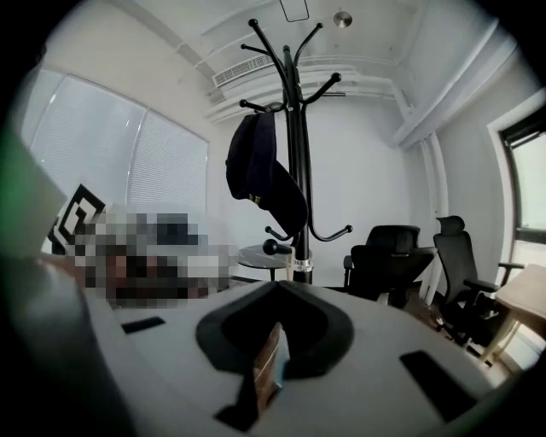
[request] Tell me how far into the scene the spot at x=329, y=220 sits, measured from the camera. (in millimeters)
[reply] 1549
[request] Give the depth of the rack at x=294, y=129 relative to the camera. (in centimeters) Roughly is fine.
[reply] 26
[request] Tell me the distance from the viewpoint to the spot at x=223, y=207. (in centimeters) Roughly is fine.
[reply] 208
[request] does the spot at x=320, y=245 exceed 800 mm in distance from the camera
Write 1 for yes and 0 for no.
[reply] 1
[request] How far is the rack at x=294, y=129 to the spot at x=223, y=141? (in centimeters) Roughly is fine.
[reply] 243
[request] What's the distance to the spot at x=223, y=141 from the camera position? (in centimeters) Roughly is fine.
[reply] 210
